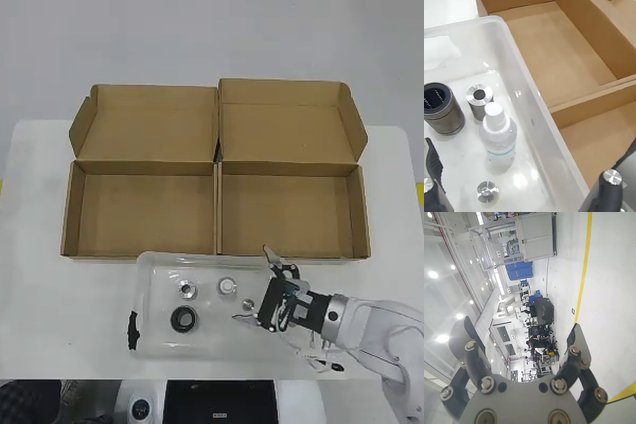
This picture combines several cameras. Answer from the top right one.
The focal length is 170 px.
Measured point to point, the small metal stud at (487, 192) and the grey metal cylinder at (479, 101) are 123 millimetres apart.
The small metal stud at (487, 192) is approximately 24 millimetres in width.
